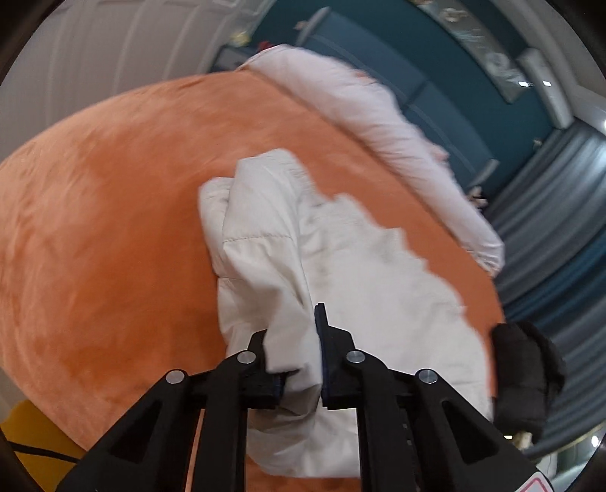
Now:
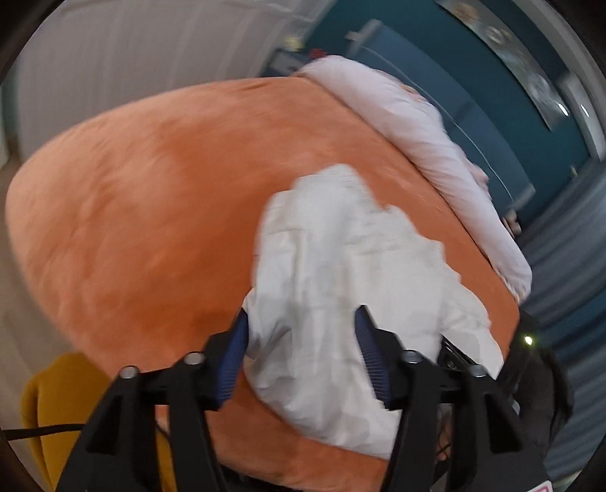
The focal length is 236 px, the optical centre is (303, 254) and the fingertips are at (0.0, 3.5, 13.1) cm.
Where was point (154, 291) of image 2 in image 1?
[74, 332]
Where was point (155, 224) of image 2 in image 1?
[71, 256]
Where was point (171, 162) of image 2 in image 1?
[90, 180]
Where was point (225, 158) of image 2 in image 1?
[149, 165]
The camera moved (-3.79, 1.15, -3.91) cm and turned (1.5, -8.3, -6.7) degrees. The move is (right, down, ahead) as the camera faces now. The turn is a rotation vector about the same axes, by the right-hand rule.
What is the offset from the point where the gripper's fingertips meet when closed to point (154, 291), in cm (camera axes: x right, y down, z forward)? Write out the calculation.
In image 1: (74, 332)
Lens distortion: too large to triangulate
Depth ≈ 17.2 cm
Right of the camera ≈ -12.8 cm
Down from the camera ≈ 3.2 cm
From the fingertips = (right, down, depth) − fingertips = (-12.8, 3.2, 17.2) − (0.0, 3.5, 13.1) = (-12.8, -0.3, 4.1) cm
Is that point where the fingertips would close? no
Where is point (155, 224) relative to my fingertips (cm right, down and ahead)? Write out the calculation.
In image 1: (71, 256)
Lens distortion: too large to triangulate
Depth ≈ 20.0 cm
Right of the camera ≈ -14.7 cm
Down from the camera ≈ -3.0 cm
From the fingertips = (right, down, depth) − fingertips = (-14.7, -3.0, 20.0) − (0.0, 3.5, 13.1) = (-14.7, -6.5, 6.9) cm
Is that point where the fingertips would close? no
